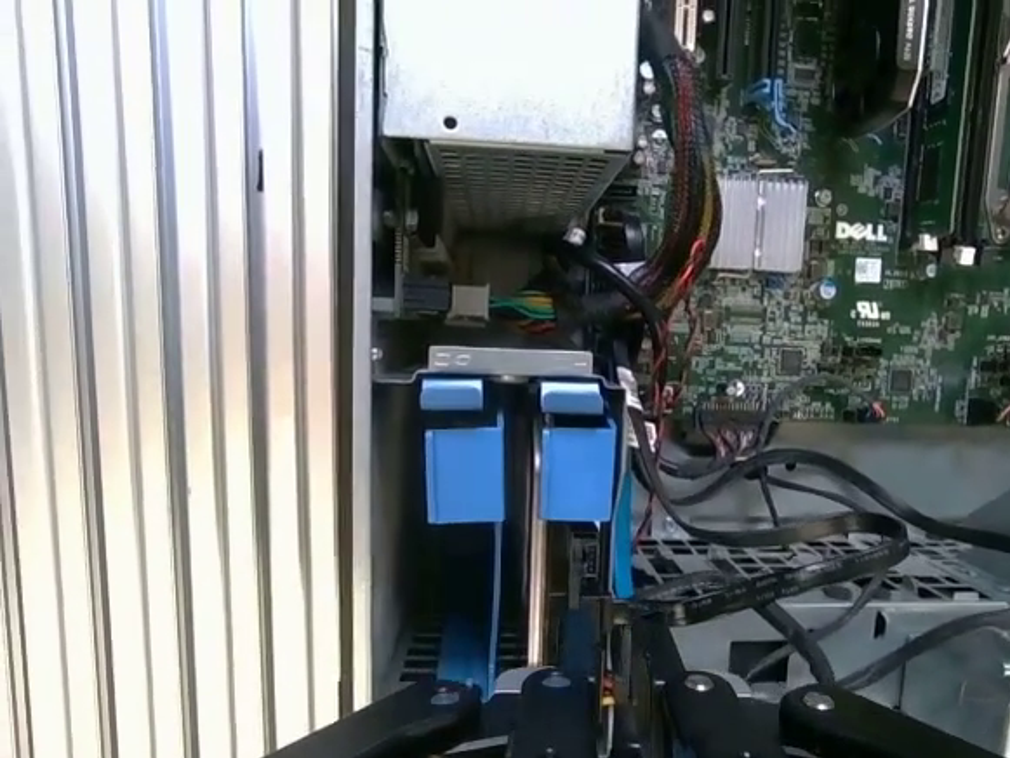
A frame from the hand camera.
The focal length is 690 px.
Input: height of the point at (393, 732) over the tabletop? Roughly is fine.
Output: 25 centimeters
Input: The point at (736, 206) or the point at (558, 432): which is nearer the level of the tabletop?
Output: the point at (736, 206)
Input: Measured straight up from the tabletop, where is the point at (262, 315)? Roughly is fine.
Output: 0 centimeters
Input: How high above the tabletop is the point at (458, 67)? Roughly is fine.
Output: 16 centimeters
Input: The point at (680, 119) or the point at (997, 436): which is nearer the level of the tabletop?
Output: the point at (997, 436)
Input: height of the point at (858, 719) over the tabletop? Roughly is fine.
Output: 25 centimeters
